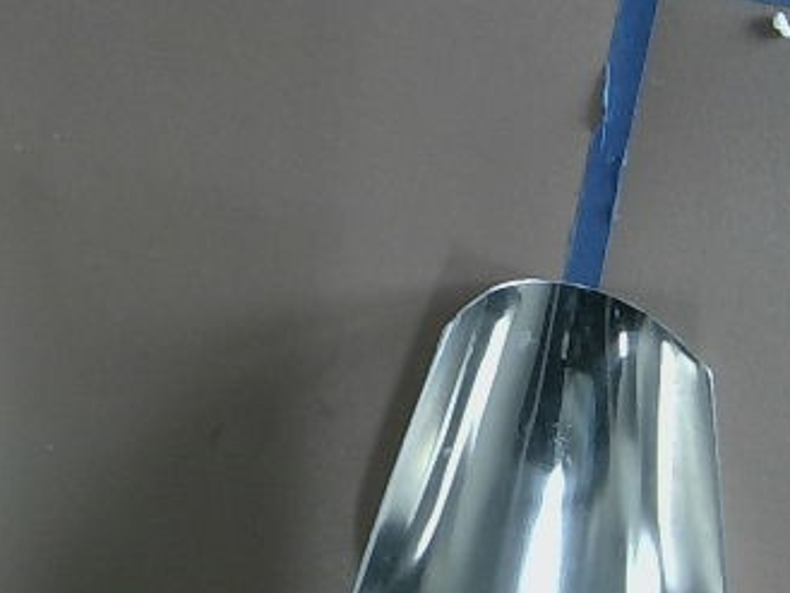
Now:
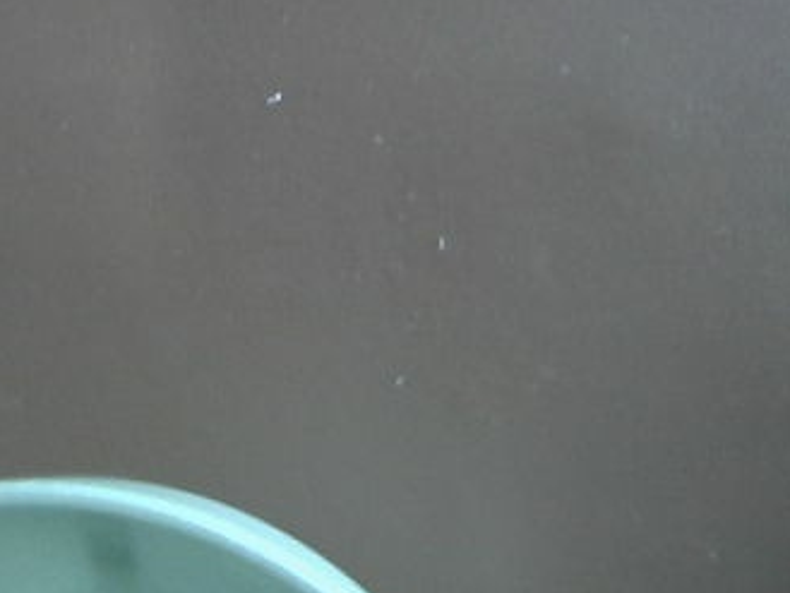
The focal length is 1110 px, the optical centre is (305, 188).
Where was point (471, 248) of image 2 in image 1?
out of view
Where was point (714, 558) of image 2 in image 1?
[50, 448]
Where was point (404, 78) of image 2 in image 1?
out of view
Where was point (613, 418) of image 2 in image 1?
[8, 358]
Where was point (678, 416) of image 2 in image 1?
[45, 364]
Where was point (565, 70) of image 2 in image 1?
[18, 147]
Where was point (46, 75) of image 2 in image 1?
out of view
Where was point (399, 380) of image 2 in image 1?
out of view
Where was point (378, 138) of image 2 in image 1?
out of view
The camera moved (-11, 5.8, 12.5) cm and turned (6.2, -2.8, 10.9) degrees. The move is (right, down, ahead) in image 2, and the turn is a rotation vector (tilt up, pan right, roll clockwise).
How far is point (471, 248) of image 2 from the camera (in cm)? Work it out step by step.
Match in image 1: out of view, so can't triangulate
Depth ≈ 19.7 cm
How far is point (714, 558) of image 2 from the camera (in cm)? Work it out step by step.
Match in image 1: (50, 448)
Lens distortion: small
Corrected for the turn = (50, 448) rotated by (-6.2, 2.8, -10.9) degrees = (165, 615)
Shift in x = 165 - 714 = -549 px
Pixels from centre = 165 - 305 = -140 px
Depth = (focal length * move right - pixels from centre * move ahead) / shift = (1110 * (-11) - (-140) * 12.5) / (-549) = (-12210 - (-1750)) / (-549) = -10460 / (-549) = 19.1 cm
